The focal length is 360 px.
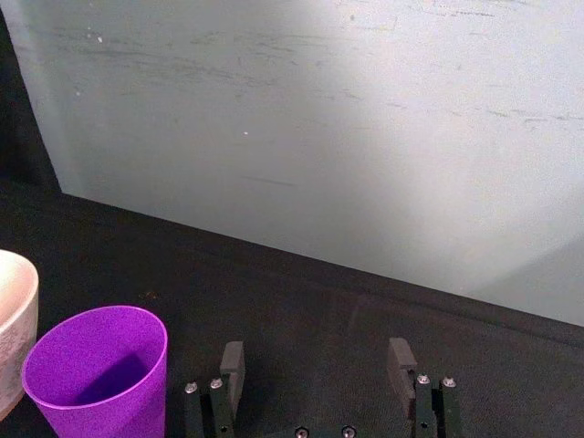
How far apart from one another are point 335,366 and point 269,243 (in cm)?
53.3

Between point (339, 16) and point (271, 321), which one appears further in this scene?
point (339, 16)

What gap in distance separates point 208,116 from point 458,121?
460mm

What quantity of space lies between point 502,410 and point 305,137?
1.705 ft

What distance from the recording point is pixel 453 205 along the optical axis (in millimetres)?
640

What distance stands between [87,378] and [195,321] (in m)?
0.12

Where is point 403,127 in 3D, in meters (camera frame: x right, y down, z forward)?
(0.190, -0.157, 0.608)

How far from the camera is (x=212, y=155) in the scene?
0.76 meters

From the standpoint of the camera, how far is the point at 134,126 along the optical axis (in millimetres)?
788

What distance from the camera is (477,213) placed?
2.079 feet

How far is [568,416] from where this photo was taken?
0.27 metres

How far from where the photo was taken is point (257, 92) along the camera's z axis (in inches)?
26.08

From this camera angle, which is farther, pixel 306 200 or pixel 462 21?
pixel 306 200

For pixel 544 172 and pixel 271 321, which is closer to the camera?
pixel 271 321

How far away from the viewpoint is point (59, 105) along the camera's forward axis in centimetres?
83.7

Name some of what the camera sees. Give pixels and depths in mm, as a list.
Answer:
- cup [96,372]: 212 mm

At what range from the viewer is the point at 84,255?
384 millimetres

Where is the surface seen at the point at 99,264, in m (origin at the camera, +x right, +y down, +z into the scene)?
(-0.200, 0.047, 0.374)
